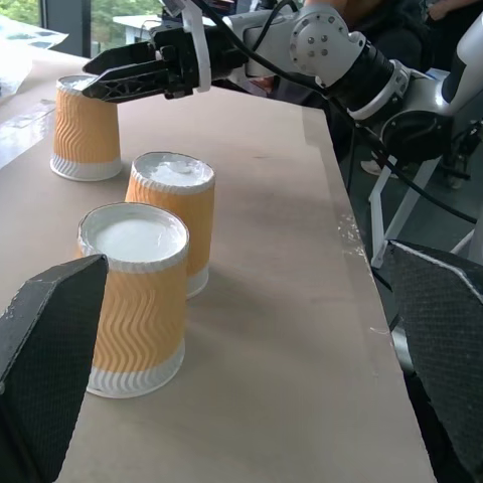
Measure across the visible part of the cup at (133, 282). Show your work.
Real size ~ 10.4 cm
Endpoints: (133, 203), (133, 395)
Size in the image = 395 - 203 = 192 px
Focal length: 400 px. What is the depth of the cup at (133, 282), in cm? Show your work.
Distance = focal length * real size / size in the image = 400 * 10.4 / 192 = 21.7 cm
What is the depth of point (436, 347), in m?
0.079
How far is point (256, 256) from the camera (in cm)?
34.2
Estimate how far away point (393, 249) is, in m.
0.097
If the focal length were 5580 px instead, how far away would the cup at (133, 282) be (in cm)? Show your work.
Distance = focal length * real size / size in the image = 5580 * 10.4 / 192 = 302.2 cm
